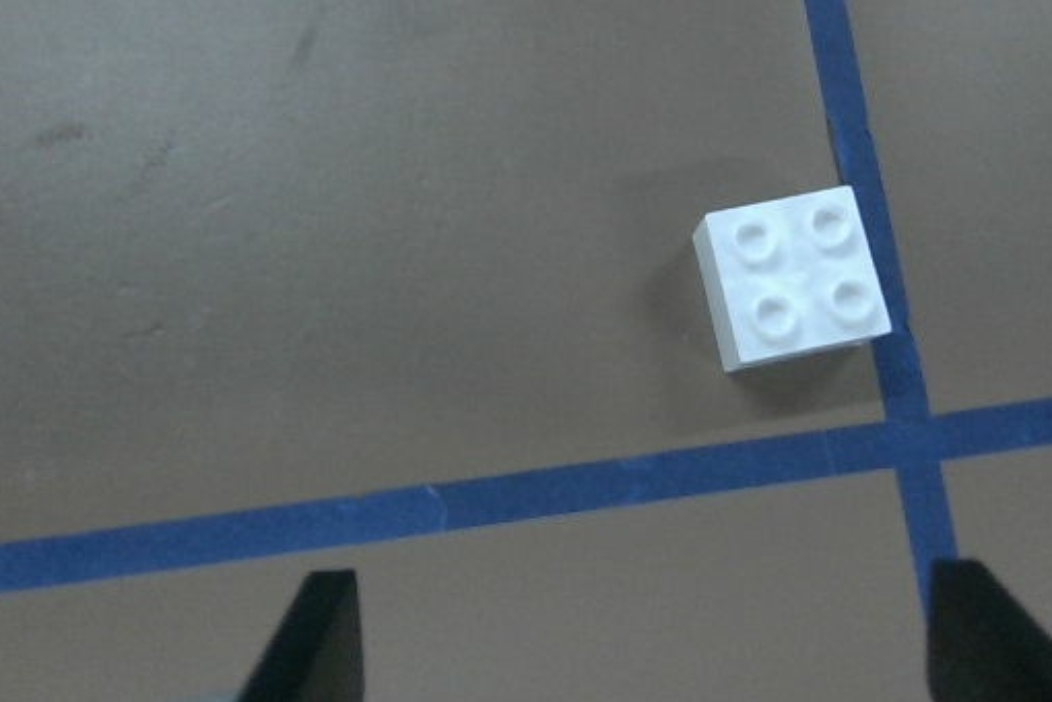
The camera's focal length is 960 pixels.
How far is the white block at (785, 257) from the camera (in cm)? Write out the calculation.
Physical size ≈ 3.1 cm
Edges: (772, 201), (808, 351)
Apparent size = √((808 − 772)² + (351 − 201)²) = 154 px
Distance = focal length × physical size ÷ apparent size = 960 × 3.1 ÷ 154 = 19.3 cm
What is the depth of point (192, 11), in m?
0.23
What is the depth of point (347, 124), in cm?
22.1
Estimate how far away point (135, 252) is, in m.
0.21
